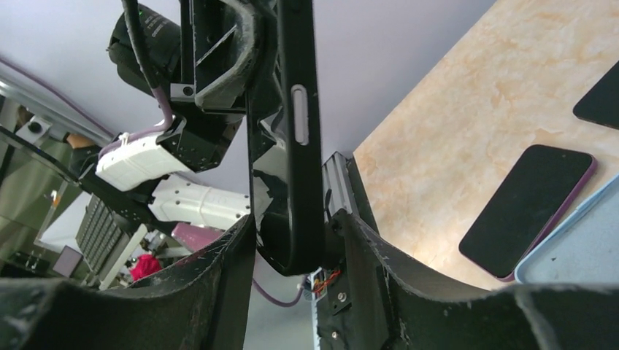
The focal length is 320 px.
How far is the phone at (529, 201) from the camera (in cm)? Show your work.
Actual size ≈ 14.6 cm
Opposite edges: (482, 267), (568, 149)
Size in pixels = sqrt((568 - 482)^2 + (267 - 149)^2) = 146 px
Distance = focal length * actual size / size in pixels = 320 * 14.6 / 146 = 32.0 cm
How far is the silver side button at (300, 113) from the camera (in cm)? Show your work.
Actual size ≈ 1.9 cm
Opposite edges: (298, 84), (303, 145)
Size in pixels = sqrt((303 - 298)^2 + (145 - 84)^2) = 61 px
Distance = focal length * actual size / size in pixels = 320 * 1.9 / 61 = 10.0 cm
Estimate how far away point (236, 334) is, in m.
0.110
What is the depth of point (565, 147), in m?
0.325
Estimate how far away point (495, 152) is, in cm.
39.5
